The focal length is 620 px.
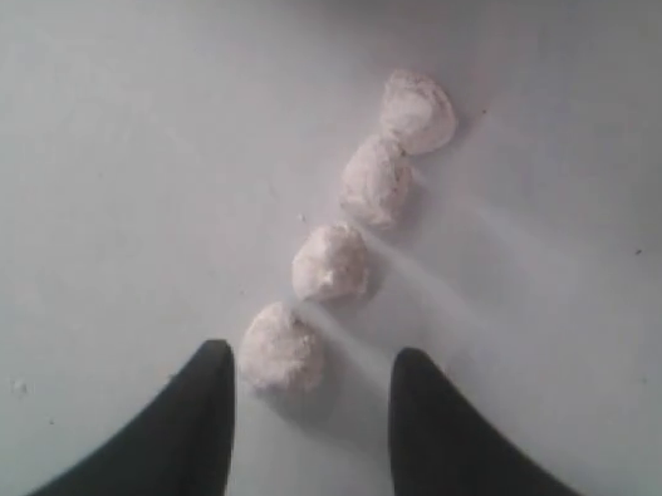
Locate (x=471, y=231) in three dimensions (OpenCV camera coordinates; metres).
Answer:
(0.033, -0.004, 0.145)

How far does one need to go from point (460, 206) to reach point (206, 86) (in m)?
0.067

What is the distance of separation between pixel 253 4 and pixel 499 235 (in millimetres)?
81

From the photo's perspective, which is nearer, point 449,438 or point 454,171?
point 449,438

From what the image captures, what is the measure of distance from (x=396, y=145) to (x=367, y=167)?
11 millimetres

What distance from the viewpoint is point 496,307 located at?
14.4 centimetres

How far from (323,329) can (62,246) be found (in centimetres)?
6.4

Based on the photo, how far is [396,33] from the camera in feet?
0.490

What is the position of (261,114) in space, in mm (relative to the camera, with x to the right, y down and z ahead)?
(-16, -32, 147)

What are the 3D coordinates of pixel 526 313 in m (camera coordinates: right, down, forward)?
(0.045, 0.015, 0.144)

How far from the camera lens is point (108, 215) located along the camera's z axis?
5.67 inches

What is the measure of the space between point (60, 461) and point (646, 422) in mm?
131

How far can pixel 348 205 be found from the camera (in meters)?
0.140

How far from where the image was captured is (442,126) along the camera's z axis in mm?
144

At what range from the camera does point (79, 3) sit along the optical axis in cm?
14.9

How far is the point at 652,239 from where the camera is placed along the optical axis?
0.479 feet

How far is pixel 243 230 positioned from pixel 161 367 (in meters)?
0.036

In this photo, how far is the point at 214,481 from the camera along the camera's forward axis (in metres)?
0.104

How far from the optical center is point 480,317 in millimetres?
143

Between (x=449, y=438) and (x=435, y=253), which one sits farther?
(x=435, y=253)
